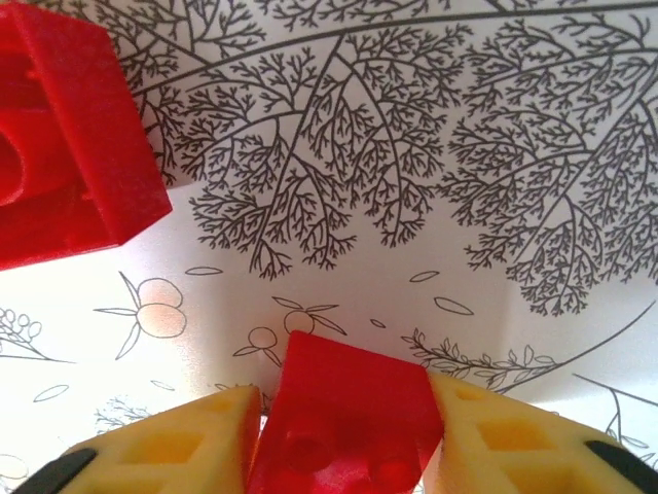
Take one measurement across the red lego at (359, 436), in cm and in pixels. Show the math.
Physical span ≈ 3.2 cm
Endpoints: (271, 411), (431, 457)
Apparent span = √((431 - 271)² + (457 - 411)²) = 166 px
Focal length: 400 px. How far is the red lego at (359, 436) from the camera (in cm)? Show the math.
Depth = focal length × physical span / apparent span = 400 × 3.2 / 166 = 7.7 cm
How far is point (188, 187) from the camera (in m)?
0.08
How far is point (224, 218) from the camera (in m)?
0.08
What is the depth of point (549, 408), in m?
0.09
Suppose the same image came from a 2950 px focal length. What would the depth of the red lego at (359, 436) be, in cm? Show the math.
Depth = focal length × physical span / apparent span = 2950 × 3.2 / 166 = 56.9 cm
